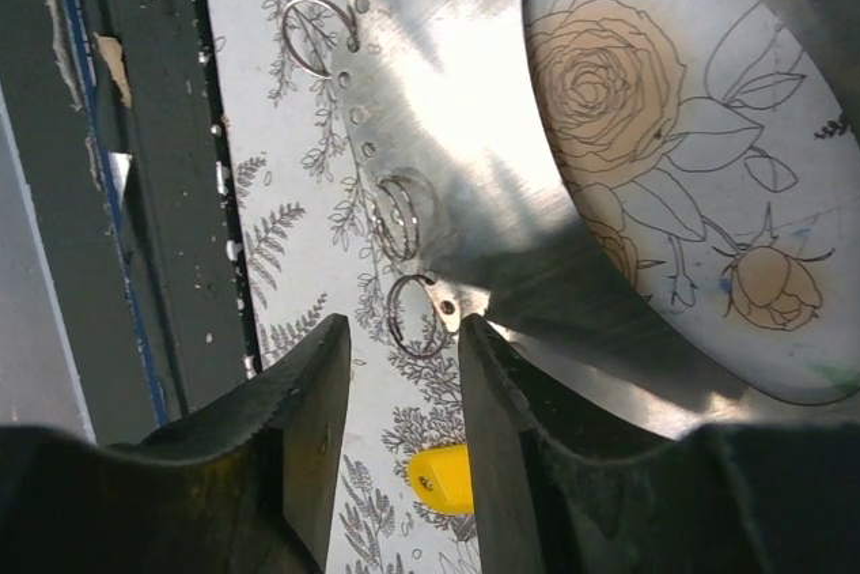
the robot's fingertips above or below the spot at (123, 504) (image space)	above
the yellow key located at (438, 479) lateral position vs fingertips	0.4 in to the right
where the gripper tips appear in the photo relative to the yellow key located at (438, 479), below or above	above
